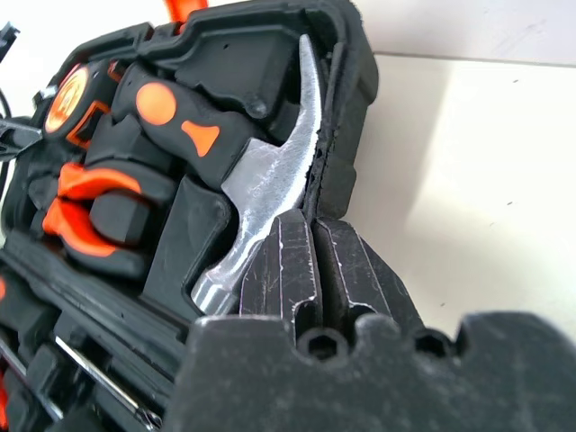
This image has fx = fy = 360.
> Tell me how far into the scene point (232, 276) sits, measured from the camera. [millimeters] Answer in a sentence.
Measured from the camera, point (232, 276) is 119 millimeters away.
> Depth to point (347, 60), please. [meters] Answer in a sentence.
Point (347, 60) has a depth from the camera of 0.104 meters.
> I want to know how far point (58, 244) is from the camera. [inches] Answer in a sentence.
From where the picture was taken, point (58, 244) is about 6.6 inches away.
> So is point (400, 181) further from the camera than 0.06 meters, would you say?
yes
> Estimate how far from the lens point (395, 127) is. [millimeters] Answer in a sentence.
The z-distance from the camera to point (395, 127) is 137 millimeters.
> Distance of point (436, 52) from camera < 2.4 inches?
no
